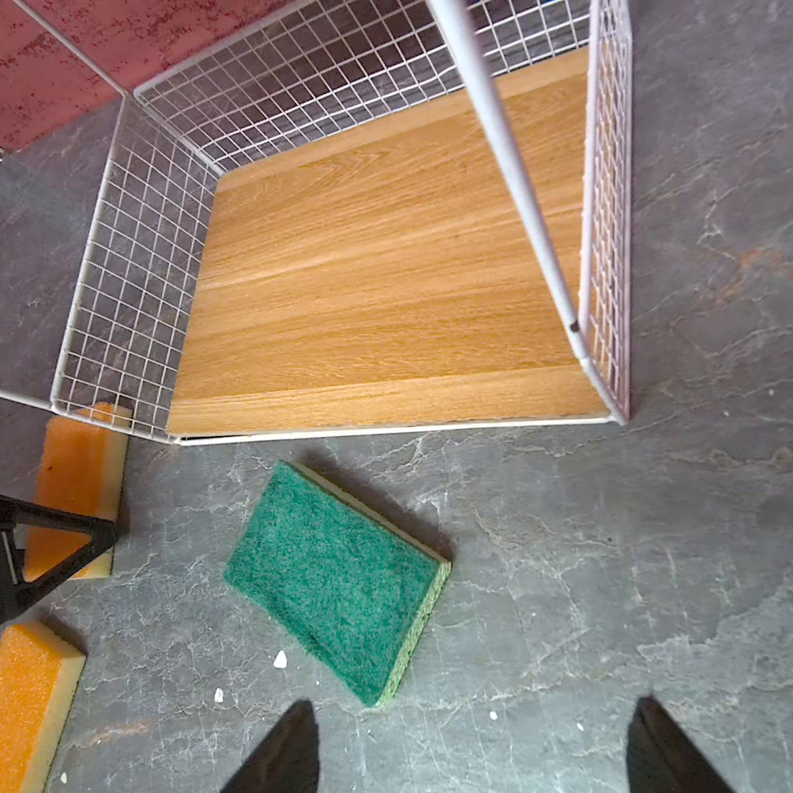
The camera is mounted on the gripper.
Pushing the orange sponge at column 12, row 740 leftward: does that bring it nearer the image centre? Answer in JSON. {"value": "no"}
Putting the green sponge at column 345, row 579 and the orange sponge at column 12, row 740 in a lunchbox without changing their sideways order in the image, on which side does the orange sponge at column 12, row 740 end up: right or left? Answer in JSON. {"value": "left"}
